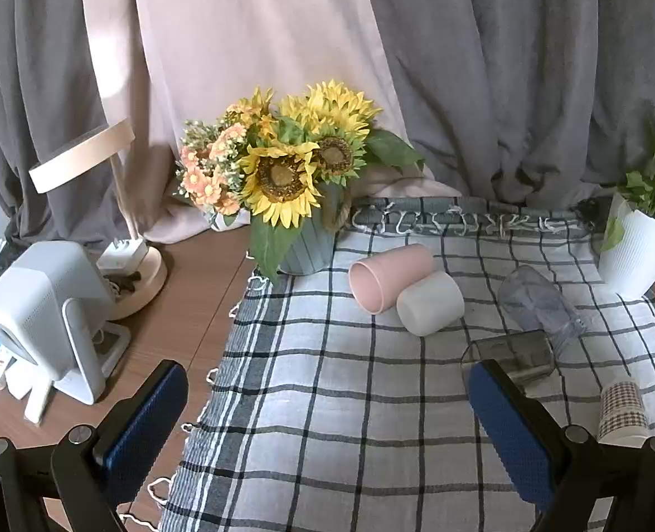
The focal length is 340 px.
Estimate the distance from the camera to the spot at (475, 506).
A: 242 mm
B: 164 mm
C: 357 mm
A
i need the depth for the spot at (471, 154)
A: 506 mm
B: 356 mm
A
Which has the lower depth value, the spot at (70, 74) or the spot at (351, 156)?
A: the spot at (351, 156)
B: the spot at (70, 74)
A
What's the length of the vector from the spot at (259, 305) to the spot at (189, 97)?
A: 217 mm
B: 344 mm
B
How far back from the lens is the spot at (270, 266)?
A: 724 mm
B: 407 mm
B
what is distance of the spot at (189, 97) to the camera
A: 215 mm
B: 459 mm
C: 100 mm
B
Is the gap between the camera and the spot at (259, 305) smaller than 280 mm?
A: No
B: Yes
A
The spot at (475, 506) to the spot at (70, 74), how far?
A: 643 mm
B: 440 mm
C: 938 mm
C
